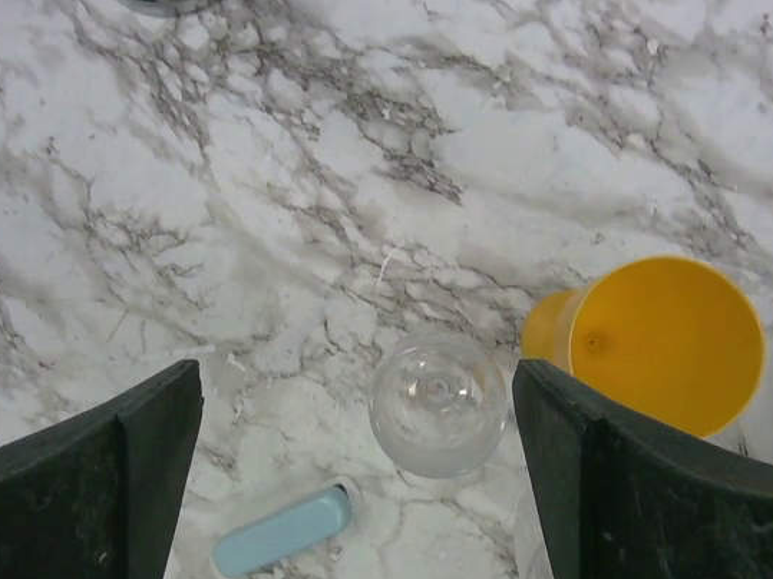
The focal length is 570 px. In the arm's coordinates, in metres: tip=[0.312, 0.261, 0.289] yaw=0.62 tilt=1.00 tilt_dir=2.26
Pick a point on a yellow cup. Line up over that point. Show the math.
Yellow cup: pixel (663, 336)
Going straight down, the gripper lands at: (408, 367)
Gap right in the image ≈ 0.134 m
Gap up in the image ≈ 0.014 m
Image right, in the arm's axes = (cos(yaw), sin(yaw)) = (cos(0.62), sin(0.62)) = (0.814, 0.581)
Image up, in the arm's axes = (-sin(yaw), cos(yaw)) = (-0.581, 0.814)
Move = gap right * image right + gap up * image up = 0.134 * (0.814, 0.581) + 0.014 * (-0.581, 0.814) = (0.101, 0.089) m
Target = tip + move = (0.312, 0.261) + (0.101, 0.089) = (0.413, 0.350) m
Distance to move = sqrt(0.101^2 + 0.089^2) = 0.135 m
Already lined up (within 0.02 m)? 0.135 >= 0.02, so no
